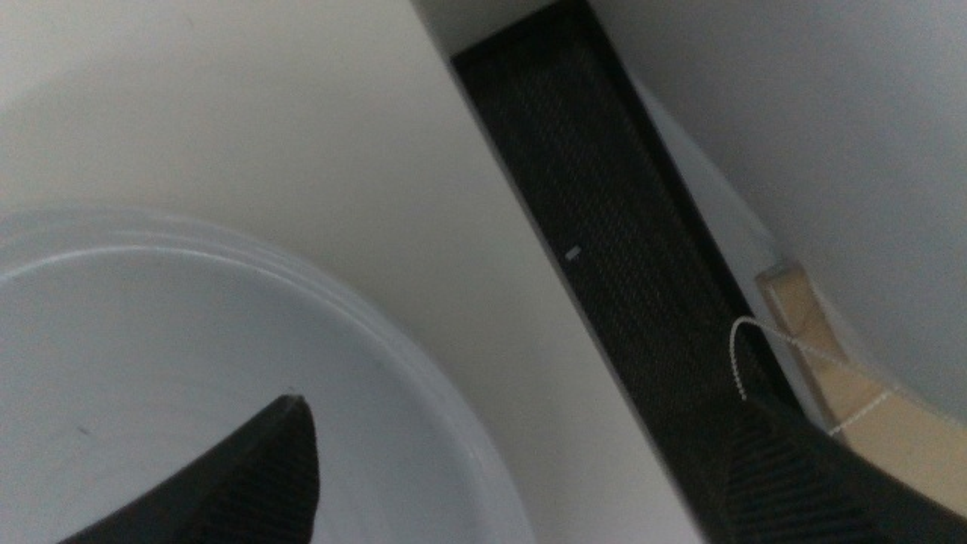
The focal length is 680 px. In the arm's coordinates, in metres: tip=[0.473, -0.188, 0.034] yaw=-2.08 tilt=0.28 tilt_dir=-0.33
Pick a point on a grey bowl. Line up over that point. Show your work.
Grey bowl: at (153, 363)
Spot straight below the gripper: (517, 394)
Gap right in the picture ≈ -0.089 m
Gap up in the picture ≈ 0.008 m
Picture right, in the arm's axes = (cos(yaw), sin(yaw)) = (cos(-2.08), sin(-2.08)) = (-0.487, -0.873)
Picture up, in the arm's axes = (-sin(yaw), cos(yaw)) = (0.873, -0.487)
Move = gap right * picture right + gap up * picture up = -0.089 * (-0.487, -0.873) + 0.008 * (0.873, -0.487) = (0.050, 0.074) m
Target = tip + move = (0.473, -0.188) + (0.050, 0.074) = (0.523, -0.114) m
Distance to move = sqrt(0.050^2 + 0.074^2) = 0.089 m
Already lined up (within 0.02 m)? 0.089 >= 0.02, so no
